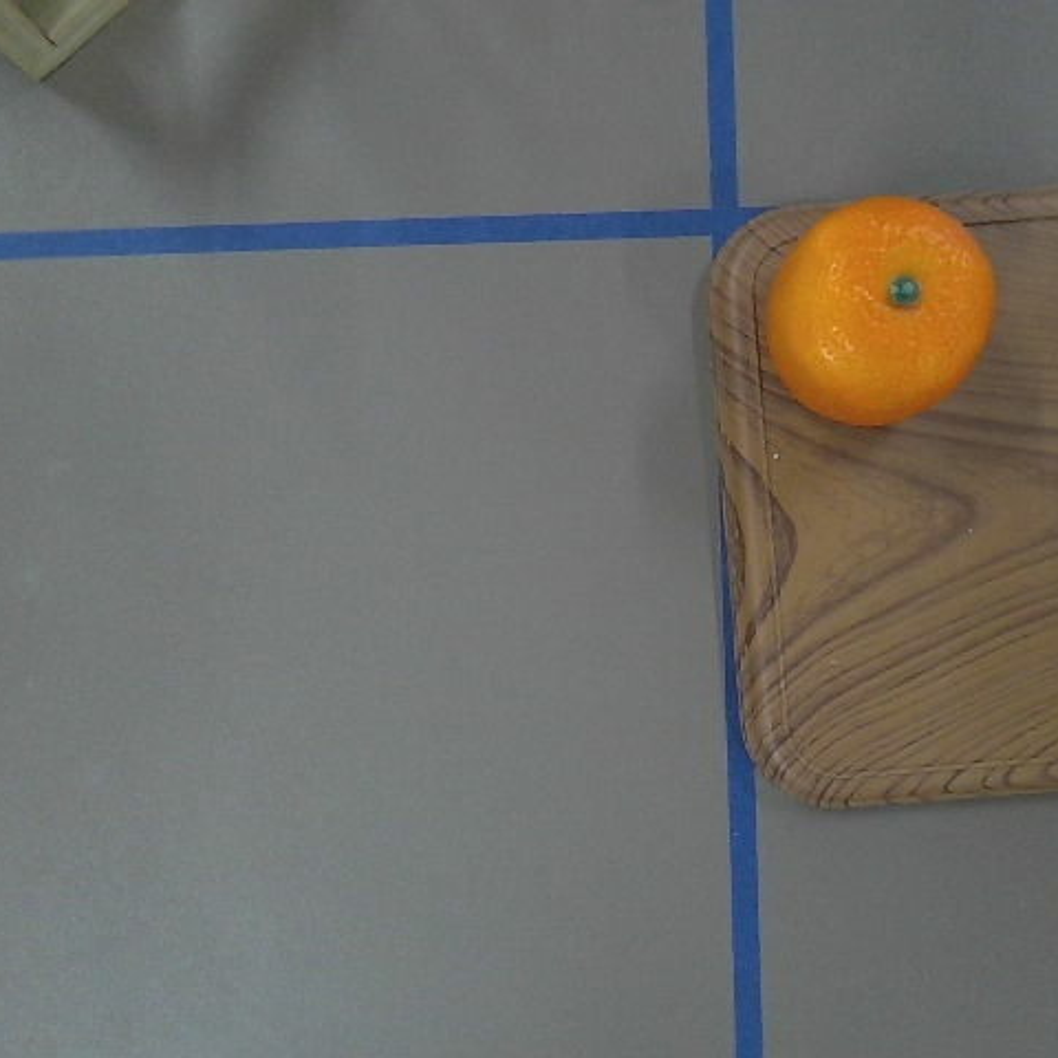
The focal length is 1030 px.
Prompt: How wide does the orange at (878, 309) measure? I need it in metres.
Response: 0.074 metres

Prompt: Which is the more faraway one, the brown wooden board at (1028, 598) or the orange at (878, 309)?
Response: The brown wooden board

